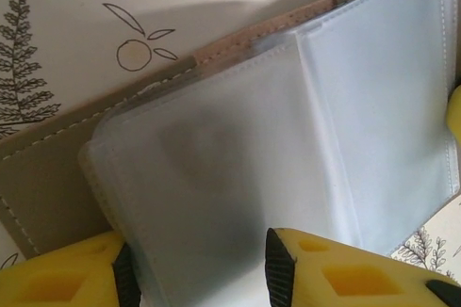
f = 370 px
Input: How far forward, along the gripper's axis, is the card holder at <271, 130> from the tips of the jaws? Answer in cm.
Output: Approx. 1.9 centimetres
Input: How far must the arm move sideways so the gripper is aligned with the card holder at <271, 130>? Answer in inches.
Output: 0.7 inches to the right
